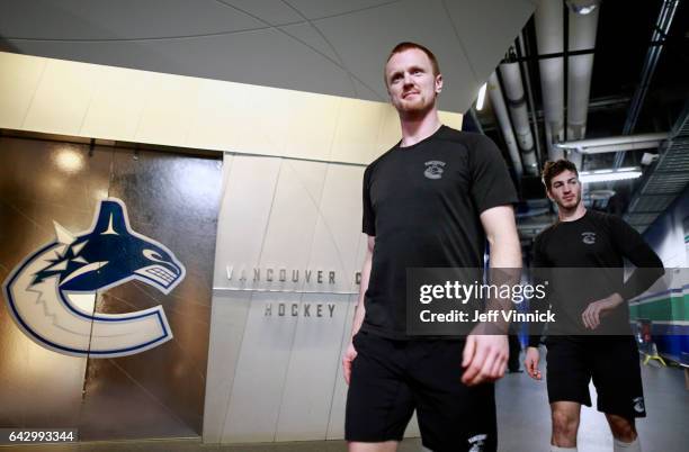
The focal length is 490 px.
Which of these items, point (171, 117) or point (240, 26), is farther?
point (171, 117)

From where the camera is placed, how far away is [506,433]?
12.6 ft

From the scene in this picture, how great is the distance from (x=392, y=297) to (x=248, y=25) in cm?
241

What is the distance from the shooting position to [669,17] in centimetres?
482

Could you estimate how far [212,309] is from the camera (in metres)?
3.55

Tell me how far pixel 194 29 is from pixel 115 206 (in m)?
1.41

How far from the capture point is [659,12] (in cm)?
518

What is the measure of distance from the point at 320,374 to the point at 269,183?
58.0 inches

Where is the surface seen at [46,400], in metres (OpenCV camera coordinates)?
(-2.02, 1.19, 3.36)

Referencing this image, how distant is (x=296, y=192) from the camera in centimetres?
378

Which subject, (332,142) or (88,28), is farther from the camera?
(332,142)

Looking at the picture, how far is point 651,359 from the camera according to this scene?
35.9 ft

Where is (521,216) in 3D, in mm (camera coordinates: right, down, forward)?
(4423, -239, 12344)

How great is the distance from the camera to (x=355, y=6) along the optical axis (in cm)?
292

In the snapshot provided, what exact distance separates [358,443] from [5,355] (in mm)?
3199

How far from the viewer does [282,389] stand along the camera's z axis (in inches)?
141

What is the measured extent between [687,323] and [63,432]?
11.2 meters

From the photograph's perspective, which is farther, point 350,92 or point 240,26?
point 350,92

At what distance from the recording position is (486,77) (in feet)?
11.4

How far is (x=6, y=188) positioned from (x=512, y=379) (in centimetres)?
704

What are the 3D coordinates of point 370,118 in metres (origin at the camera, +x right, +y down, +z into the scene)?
(0.21, -0.86, 3.95)
